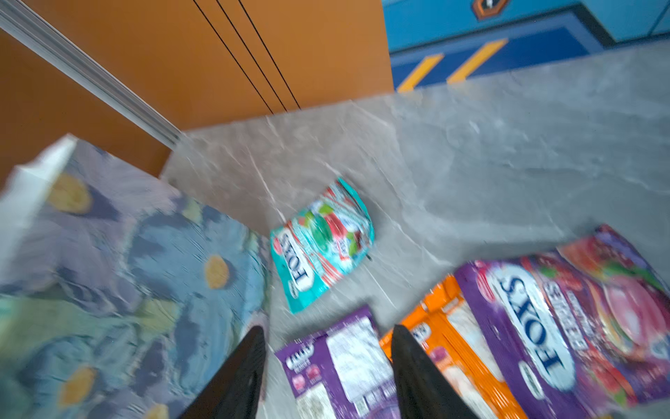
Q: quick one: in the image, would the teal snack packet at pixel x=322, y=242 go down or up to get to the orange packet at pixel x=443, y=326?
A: Down.
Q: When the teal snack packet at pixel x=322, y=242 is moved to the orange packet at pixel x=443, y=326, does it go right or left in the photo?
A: Right.
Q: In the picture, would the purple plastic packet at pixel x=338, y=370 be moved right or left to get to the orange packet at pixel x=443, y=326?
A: Right.
